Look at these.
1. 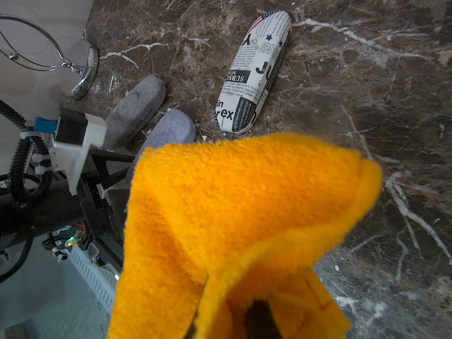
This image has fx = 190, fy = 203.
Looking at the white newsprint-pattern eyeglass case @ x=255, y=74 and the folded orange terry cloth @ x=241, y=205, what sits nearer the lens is the folded orange terry cloth.
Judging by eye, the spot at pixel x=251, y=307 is 2.7 inches from the camera.
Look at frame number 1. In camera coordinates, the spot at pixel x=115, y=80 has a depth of 17.7 inches.
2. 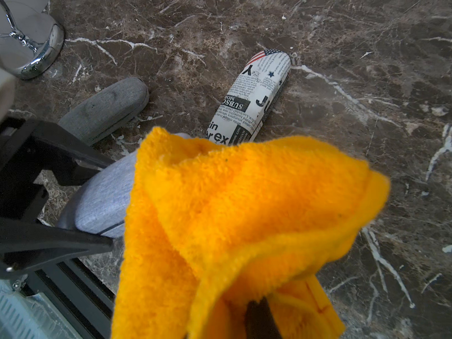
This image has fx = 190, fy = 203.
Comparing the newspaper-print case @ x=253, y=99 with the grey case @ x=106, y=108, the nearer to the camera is the newspaper-print case.
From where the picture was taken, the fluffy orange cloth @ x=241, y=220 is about 2.6 inches away.
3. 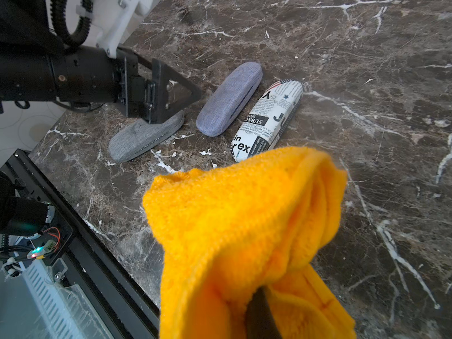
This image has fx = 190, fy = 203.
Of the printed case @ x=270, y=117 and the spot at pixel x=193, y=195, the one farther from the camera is the printed case @ x=270, y=117.
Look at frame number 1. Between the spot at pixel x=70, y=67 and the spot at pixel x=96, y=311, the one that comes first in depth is the spot at pixel x=96, y=311.
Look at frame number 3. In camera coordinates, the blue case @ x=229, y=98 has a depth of 12.9 inches.
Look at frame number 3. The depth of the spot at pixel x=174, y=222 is 3.2 inches.
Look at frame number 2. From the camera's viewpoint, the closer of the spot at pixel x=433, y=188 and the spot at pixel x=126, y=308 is the spot at pixel x=126, y=308.
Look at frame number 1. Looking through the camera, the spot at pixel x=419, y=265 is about 6.8 inches away.
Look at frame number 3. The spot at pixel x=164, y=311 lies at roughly 2.8 inches from the camera.
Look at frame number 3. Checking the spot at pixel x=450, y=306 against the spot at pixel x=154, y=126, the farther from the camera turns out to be the spot at pixel x=154, y=126.
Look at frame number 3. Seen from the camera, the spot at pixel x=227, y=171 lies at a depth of 3.4 inches.
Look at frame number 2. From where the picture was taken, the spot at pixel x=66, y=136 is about 6.8 inches away.
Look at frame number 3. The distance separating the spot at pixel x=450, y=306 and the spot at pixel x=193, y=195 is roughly 11.0 inches.
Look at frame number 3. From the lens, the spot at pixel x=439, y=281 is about 7.4 inches away.
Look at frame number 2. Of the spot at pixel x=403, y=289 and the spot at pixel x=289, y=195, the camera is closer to the spot at pixel x=289, y=195.
